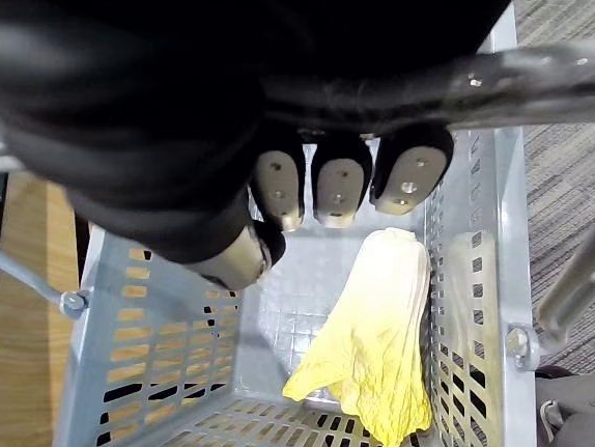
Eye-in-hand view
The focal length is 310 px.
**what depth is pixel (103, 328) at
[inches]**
8.1

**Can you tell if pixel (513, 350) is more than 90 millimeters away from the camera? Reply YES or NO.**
YES

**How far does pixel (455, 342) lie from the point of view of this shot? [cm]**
20.5

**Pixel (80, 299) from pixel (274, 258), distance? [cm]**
16.0

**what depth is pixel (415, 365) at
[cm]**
26.1

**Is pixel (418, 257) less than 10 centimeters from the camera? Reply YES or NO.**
NO

